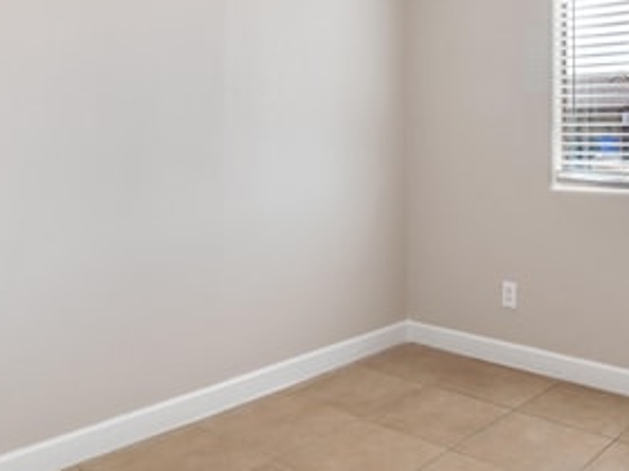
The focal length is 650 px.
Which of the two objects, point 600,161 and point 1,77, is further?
point 600,161

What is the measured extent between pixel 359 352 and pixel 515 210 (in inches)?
45.4

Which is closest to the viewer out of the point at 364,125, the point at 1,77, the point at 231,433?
the point at 1,77

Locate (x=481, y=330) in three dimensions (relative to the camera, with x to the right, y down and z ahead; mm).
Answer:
(927, 515, 3581)

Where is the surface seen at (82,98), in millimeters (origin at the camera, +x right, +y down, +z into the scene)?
(-841, -527, 2595)

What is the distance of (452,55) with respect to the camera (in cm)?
350

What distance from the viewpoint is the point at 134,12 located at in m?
2.68

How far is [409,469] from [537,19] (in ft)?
7.13

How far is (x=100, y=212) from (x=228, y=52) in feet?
2.88

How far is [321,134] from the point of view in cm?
339

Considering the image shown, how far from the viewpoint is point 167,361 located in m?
2.98

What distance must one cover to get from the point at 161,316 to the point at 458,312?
63.6 inches

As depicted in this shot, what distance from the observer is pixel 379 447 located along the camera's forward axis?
271 centimetres

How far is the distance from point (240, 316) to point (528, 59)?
1892mm

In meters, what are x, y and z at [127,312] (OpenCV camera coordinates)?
(-0.70, 0.28, 2.84)

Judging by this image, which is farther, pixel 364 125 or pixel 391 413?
pixel 364 125

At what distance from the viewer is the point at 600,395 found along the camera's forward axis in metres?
3.00

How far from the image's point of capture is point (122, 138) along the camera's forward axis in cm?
272

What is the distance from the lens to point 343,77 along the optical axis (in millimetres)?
3453

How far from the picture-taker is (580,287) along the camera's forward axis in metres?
3.10

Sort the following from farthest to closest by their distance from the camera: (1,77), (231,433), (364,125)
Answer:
(364,125) > (231,433) > (1,77)

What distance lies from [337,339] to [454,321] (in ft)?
2.19
